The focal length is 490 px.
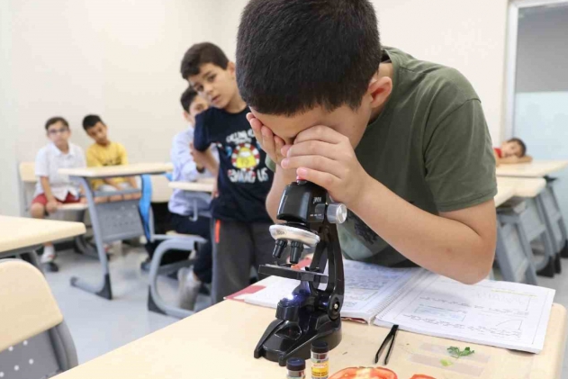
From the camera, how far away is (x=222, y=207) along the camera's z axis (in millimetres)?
2215

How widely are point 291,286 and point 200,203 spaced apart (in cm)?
218

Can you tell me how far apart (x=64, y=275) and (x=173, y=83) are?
2.80 meters

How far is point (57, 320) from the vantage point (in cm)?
103

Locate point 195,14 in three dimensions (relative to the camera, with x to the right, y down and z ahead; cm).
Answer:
(-111, -220, 617)

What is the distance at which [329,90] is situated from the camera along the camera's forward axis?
0.69 meters

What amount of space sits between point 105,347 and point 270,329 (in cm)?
214

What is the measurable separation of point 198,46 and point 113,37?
353 centimetres

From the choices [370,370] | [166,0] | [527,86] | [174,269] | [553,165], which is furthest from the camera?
[166,0]

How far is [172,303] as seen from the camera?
3.27m

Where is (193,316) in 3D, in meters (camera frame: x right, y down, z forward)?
(-0.16, 0.22, 0.86)

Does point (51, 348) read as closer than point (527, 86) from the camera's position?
Yes

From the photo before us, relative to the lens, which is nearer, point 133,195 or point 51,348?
point 51,348

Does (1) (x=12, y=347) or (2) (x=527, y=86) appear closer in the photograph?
(1) (x=12, y=347)

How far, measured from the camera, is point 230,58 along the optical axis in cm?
607

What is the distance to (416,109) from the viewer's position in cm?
90

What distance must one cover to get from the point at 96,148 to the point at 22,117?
0.71 meters

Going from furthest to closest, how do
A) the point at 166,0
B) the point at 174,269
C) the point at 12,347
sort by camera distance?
1. the point at 166,0
2. the point at 174,269
3. the point at 12,347

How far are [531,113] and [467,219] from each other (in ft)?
14.7

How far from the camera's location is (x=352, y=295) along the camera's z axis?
3.03 ft

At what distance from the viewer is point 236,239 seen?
2245 millimetres

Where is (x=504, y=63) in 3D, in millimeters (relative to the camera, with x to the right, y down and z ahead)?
(2109, -1205, 4719)

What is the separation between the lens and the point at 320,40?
67 centimetres
